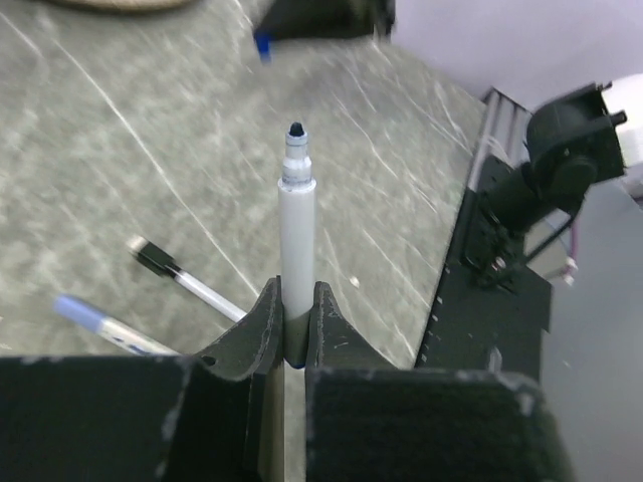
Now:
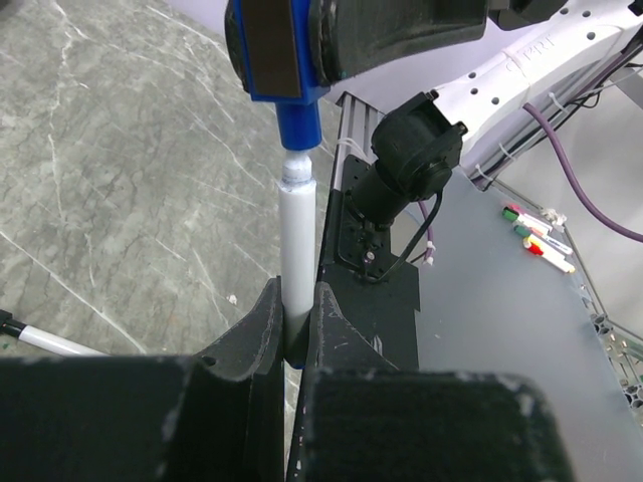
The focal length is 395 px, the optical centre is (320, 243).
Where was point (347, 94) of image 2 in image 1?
[494, 91]
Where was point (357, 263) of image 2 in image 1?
[485, 269]
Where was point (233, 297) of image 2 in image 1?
[356, 280]
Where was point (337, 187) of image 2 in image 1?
[472, 187]
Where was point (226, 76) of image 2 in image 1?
[373, 67]
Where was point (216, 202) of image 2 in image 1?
[350, 187]
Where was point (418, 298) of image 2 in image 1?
[548, 318]
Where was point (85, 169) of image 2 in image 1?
[242, 143]
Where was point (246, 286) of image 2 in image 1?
[369, 272]
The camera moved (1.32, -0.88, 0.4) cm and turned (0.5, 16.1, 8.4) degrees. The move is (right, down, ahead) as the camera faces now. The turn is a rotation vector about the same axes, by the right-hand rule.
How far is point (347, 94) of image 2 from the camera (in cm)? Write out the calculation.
In image 1: (494, 91)
Lens distortion: small
With the camera's turn undone = (494, 91) rotated by (-0.5, -16.1, -8.4) degrees = (352, 91)
Shift in x = 352 - 347 = 5 px, too small to triangulate
Estimated depth ≈ 68.1 cm
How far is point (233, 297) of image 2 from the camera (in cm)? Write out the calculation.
In image 1: (356, 280)
Lens distortion: small
With the camera's turn undone = (356, 280) rotated by (-0.5, -16.1, -8.4) degrees = (250, 286)
Shift in x = 250 - 233 = 17 px
Pixels from centre = 250 - 320 = -70 px
Depth = (focal length * move right - pixels from centre * move ahead) / shift = (395 * 1.32 - (-70) * 0.4) / 17 = (521.4 - (-28)) / 17 = 549.4 / 17 = 32.3 cm
